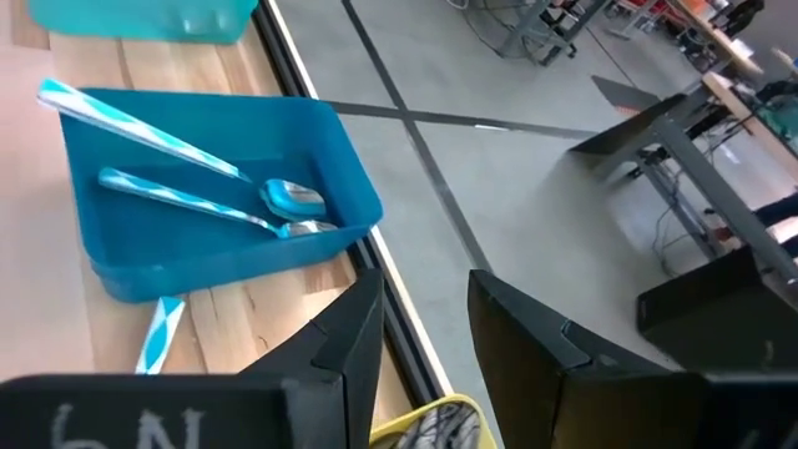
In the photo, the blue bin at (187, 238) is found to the left of the gripper.
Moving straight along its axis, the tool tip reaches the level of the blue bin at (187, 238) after 0.174 m.
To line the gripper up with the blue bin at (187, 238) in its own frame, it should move 0.162 m left and 0.060 m down.
